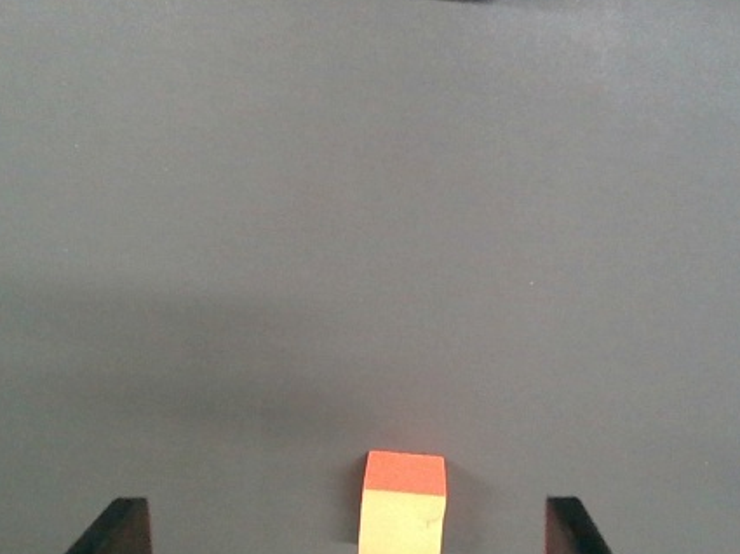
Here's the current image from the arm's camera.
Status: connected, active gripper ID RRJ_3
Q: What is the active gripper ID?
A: The active gripper ID is RRJ_3.
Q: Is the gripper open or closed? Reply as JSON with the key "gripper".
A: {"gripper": "open"}
Q: Is the separation between the spot at pixel (434, 324) and the camera under 40 cm? Yes or no?
A: no
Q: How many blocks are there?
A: There is one block.
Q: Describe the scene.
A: A small block with an orange face and a yellow face sits on a plain grey surface, near the bottom of the view. Dark gripper fingers show at the bottom on either side of it. The rest of the surface is mostly bare, with some soft shadows.
Q: How far from the camera would you say the orange block at (404, 511) is, in cm?
A: 47.9
Q: Is the spot at pixel (580, 551) at less than 8.2 cm from the camera? Yes or no?
A: no
